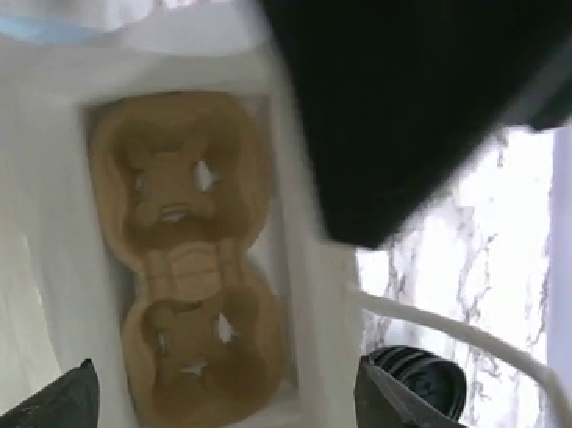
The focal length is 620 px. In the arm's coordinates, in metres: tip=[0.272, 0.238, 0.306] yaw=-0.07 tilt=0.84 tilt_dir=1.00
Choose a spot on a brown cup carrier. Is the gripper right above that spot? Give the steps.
Brown cup carrier: at (178, 158)
Where the gripper would land: (32, 268)
Offset right in the image ≈ 0.103 m
Offset up in the image ≈ 0.072 m
Image right, in the arm's axes = (cos(yaw), sin(yaw)) = (cos(-0.07), sin(-0.07)) = (0.998, -0.070)
Image up, in the arm's axes = (-sin(yaw), cos(yaw)) = (0.070, 0.998)
Move = offset right × image right + offset up × image up = 0.103 × (0.998, -0.070) + 0.072 × (0.070, 0.998) = (0.108, 0.065) m
Target = tip + move = (0.272, 0.238) + (0.108, 0.065) = (0.380, 0.303) m
Distance to move = √(0.108² + 0.065²) = 0.126 m
Lined up (within 0.02 m)? 0.126 ≥ 0.02, so no
